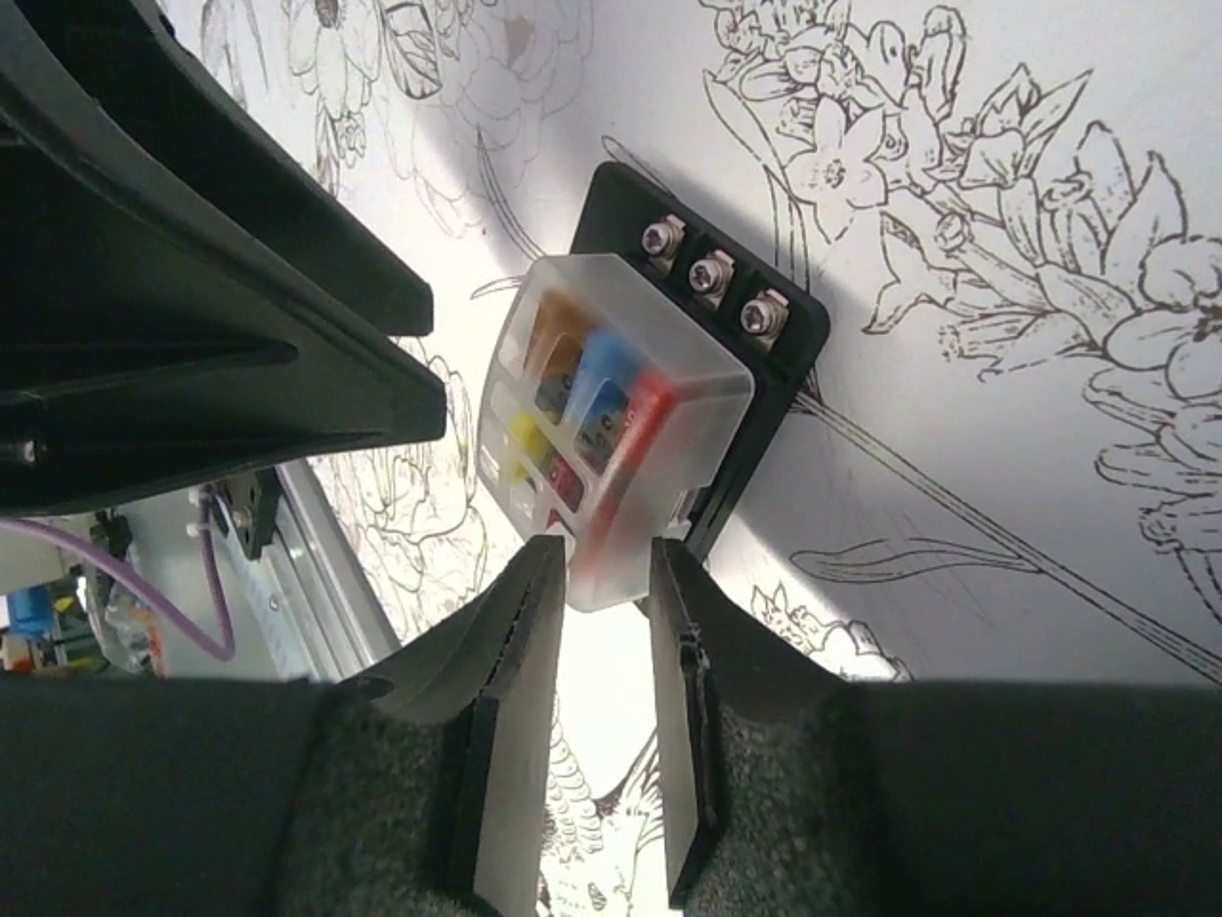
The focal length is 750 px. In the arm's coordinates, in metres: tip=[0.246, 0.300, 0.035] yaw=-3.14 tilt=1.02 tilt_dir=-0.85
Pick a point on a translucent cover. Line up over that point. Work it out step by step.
Translucent cover: at (613, 409)
Going straight down, the gripper lands at: (589, 553)
Error right in the image ≈ 0.008 m
Error up in the image ≈ 0.030 m
Image right, in the arm's axes = (cos(yaw), sin(yaw)) = (cos(-3.14), sin(-3.14)) = (-1.000, -0.002)
Image up, in the arm's axes = (-sin(yaw), cos(yaw)) = (0.002, -1.000)
Move = error right · image right + error up · image up = 0.008 · (-1.000, -0.002) + 0.030 · (0.002, -1.000) = (-0.008, -0.030) m
New position = tip + move = (0.246, 0.300) + (-0.008, -0.030) = (0.238, 0.270) m
Distance to move = √((-0.008)² + (-0.030)²) = 0.031 m
Already lined up (within 0.02 m)? 0.031 ≥ 0.02, so no
